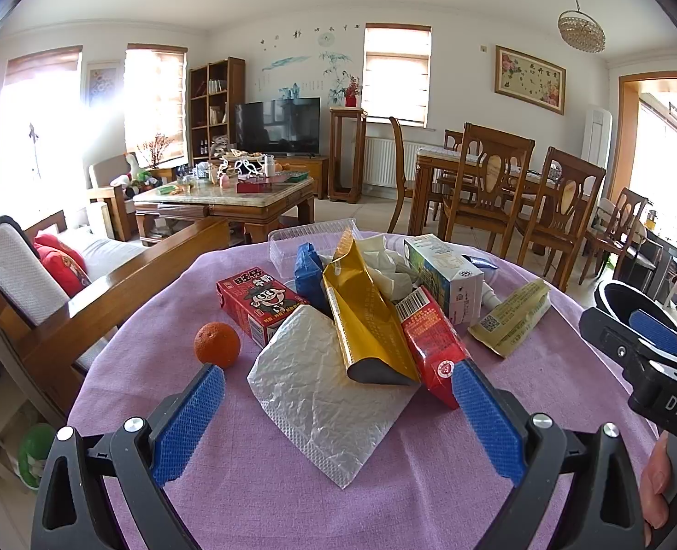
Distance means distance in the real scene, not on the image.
| spatial distance the point at column 221, row 476 to the point at column 458, row 295 | 0.23m. |
| which farther the point at column 378, row 104 vs the point at column 98, row 213 | The point at column 378, row 104. |
| distance camera to the point at column 381, row 224 | 2.68m. |
| camera proximity the point at column 221, row 476 vs the point at column 341, row 216 | The point at column 221, row 476. |
| the point at column 157, row 228 to the point at column 458, row 295 depth separation | 1.88m. |
